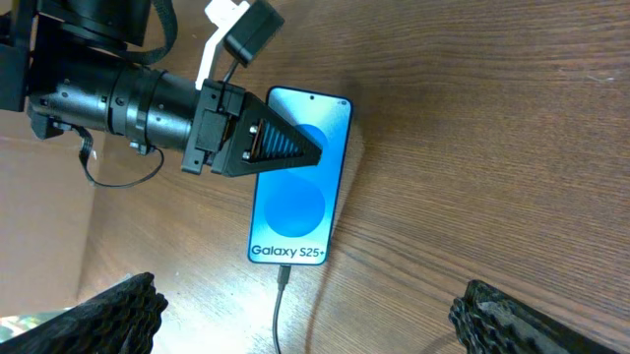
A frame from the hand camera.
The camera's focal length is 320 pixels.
Quick sanity check: the spot at pixel (299, 260) more than 30 inches out from the camera? (Y/N) N
What's the distance from my viewpoint to the spot at pixel (500, 196)? Reply in plain English. Looks like 8.7 inches.
Is the camera closer to the spot at pixel (504, 314) than to the spot at pixel (271, 114)? (Y/N) Y
What's the depth to the spot at pixel (132, 111)? Reply in plain English. Estimated at 8.6 inches.
